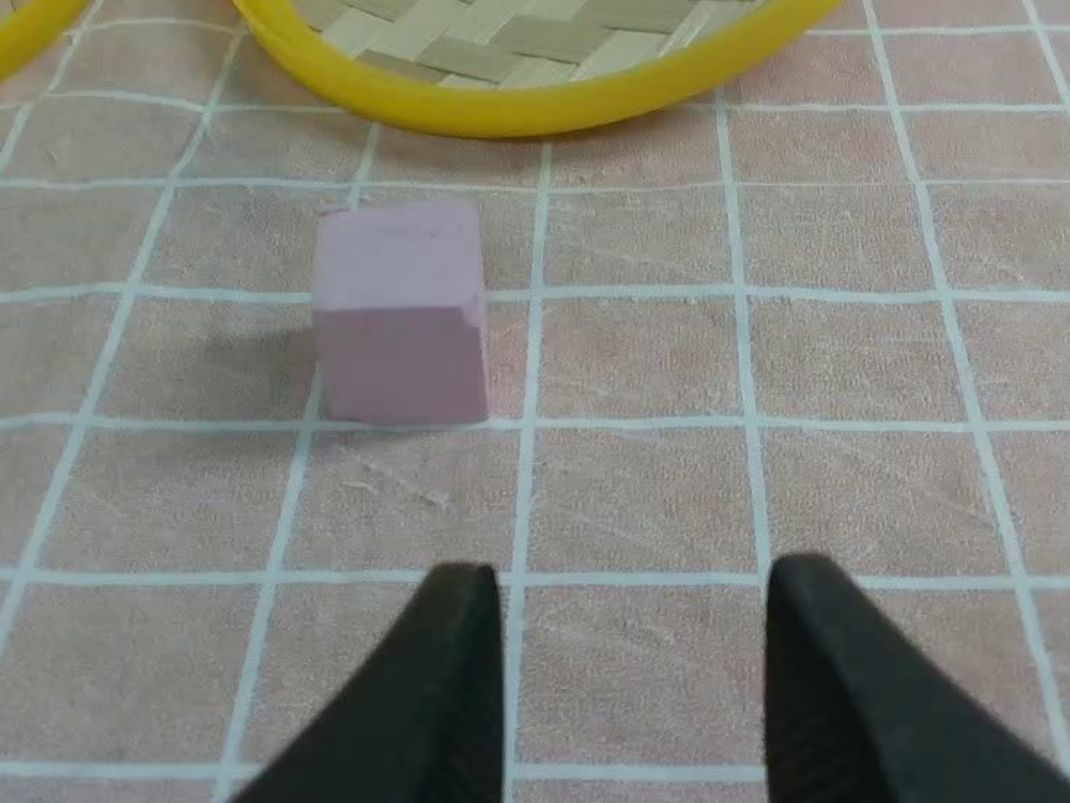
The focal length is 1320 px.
In reality, the pink-purple cube at column 403, row 314 is 3.5 cm wide.
